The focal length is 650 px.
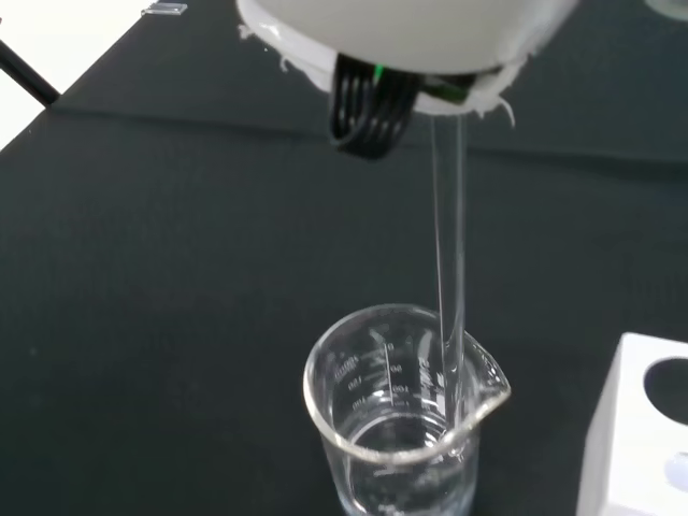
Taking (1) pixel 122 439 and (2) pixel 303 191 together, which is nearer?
(1) pixel 122 439

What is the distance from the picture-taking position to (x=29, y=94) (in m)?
0.59

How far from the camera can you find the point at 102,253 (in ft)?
1.46

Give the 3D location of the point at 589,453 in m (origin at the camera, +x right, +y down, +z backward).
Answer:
(0.106, 0.085, -0.290)

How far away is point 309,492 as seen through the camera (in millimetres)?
314

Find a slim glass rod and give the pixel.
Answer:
(449, 259)

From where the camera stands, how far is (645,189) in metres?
0.42

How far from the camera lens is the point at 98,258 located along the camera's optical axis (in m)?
0.44

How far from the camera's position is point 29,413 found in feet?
1.19

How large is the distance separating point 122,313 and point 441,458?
9.77 inches

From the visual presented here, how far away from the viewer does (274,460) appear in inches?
12.88

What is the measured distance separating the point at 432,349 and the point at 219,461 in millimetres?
133

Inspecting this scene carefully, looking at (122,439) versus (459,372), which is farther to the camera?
(122,439)

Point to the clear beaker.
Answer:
[403, 426]

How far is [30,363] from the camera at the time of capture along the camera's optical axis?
387mm

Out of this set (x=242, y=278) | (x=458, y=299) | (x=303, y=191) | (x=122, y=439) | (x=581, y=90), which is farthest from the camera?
(x=581, y=90)

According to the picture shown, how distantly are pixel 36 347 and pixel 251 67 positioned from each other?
31.1 centimetres

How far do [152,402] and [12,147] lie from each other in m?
0.30

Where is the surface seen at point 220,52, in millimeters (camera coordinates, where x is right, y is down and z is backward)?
(-117, -192, -610)
